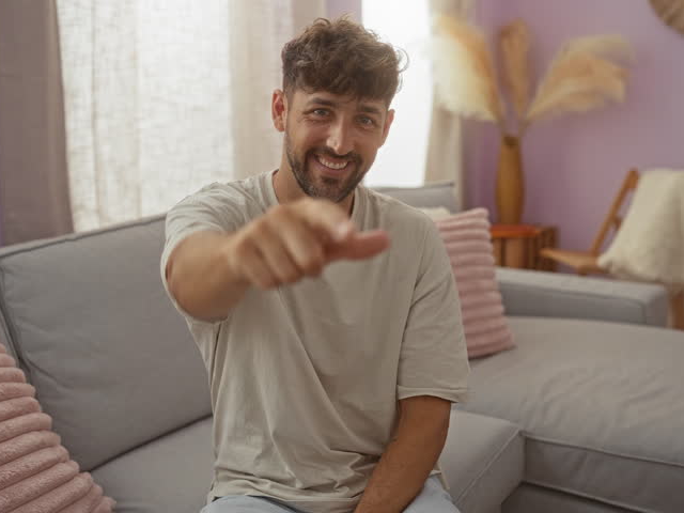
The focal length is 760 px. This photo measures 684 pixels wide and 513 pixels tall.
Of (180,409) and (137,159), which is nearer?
(180,409)

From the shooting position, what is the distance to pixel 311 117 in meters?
1.20

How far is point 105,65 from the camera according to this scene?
2.00 m

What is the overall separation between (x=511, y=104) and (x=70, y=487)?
3.26 m

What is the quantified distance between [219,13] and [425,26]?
138 centimetres

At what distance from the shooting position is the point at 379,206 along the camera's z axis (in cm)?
130

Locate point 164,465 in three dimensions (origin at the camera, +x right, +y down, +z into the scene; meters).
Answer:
(-0.36, 0.43, 1.55)

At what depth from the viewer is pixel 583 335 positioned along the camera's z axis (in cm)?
226

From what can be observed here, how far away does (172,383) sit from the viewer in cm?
170

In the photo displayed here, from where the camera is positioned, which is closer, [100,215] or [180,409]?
[180,409]

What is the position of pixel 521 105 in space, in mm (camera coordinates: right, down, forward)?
(878, -742, 3724)

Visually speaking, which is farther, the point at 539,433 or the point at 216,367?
the point at 539,433

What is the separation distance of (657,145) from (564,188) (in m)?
0.49

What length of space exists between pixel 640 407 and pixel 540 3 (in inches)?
104

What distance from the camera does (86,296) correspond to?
1.63m

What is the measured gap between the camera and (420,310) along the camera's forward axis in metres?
1.27

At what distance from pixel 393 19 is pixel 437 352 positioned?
7.69 feet

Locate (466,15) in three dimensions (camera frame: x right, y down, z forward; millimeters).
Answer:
(591, -1144, 3600)

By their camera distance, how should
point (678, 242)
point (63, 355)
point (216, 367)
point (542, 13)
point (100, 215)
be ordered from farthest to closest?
1. point (542, 13)
2. point (678, 242)
3. point (100, 215)
4. point (63, 355)
5. point (216, 367)

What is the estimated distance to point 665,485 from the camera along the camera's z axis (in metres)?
1.63

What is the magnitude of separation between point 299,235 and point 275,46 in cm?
202

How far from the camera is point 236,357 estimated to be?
1170mm

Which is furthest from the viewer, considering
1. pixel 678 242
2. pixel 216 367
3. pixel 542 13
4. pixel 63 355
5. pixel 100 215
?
pixel 542 13
